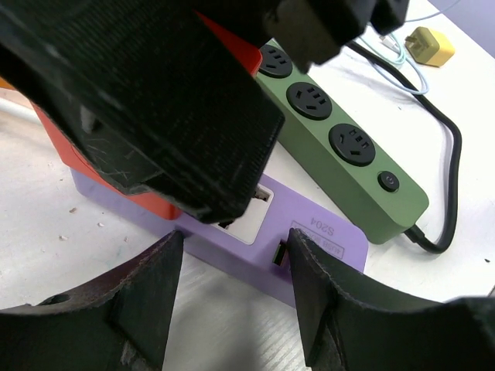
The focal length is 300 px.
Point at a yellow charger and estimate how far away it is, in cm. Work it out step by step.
Pixel: (430, 48)
Edge pixels: (413, 31), (445, 63)
Size in the image = √((445 − 413)² + (63 − 31)²) = 45 px
True size ≈ 5.6 cm
Depth = focal length × true size ÷ size in the image = 300 × 5.6 ÷ 45 = 37.3 cm
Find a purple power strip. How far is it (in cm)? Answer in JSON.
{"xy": [248, 262], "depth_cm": 14.3}
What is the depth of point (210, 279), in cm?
16.3
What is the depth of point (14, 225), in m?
0.146
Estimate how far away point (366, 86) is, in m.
0.311
